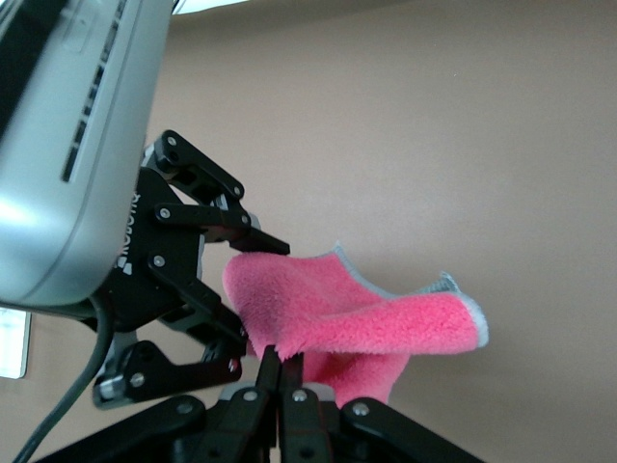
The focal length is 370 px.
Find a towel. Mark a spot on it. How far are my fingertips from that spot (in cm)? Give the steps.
Where the fingertips would meet: pixel (286, 368), depth ≈ 16.4 cm
Towel: pixel (357, 332), depth ≈ 16.4 cm
Ahead = object depth − fingertip depth = 16.4 − 16.4 = 0.0 cm
Right of the fingertips ≈ 3.1 cm
Down from the fingertips ≈ -1.6 cm
Total distance = √(ahead² + right² + down²) = √(0.0² + 3.1² + (-1.6)²) = 3.5 cm
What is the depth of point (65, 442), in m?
0.63
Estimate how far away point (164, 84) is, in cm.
64.0
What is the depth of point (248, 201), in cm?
56.1
